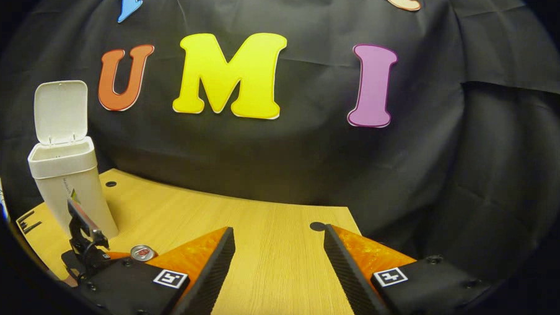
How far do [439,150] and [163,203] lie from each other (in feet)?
3.577

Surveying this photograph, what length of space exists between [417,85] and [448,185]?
0.487 metres

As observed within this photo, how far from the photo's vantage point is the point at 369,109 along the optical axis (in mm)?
576

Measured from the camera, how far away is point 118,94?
1.858 ft

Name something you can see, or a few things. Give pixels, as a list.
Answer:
- bin (67, 179)

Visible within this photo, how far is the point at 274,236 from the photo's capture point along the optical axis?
571 millimetres

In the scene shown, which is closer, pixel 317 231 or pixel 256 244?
pixel 256 244

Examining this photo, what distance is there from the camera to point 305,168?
681 mm

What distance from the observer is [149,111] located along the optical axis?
59.4 centimetres

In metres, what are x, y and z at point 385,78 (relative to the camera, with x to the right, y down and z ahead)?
(0.348, -0.287, 0.538)

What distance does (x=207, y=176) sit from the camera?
0.718 meters

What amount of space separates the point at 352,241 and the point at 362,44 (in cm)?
65.9

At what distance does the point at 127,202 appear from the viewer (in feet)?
1.853

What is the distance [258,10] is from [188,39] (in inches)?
10.57

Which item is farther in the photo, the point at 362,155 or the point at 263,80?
the point at 362,155

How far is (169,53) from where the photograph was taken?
0.527 metres

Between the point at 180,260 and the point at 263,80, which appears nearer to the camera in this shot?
the point at 180,260

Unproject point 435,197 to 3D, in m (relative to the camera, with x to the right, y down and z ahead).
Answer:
(0.683, 0.218, 0.660)
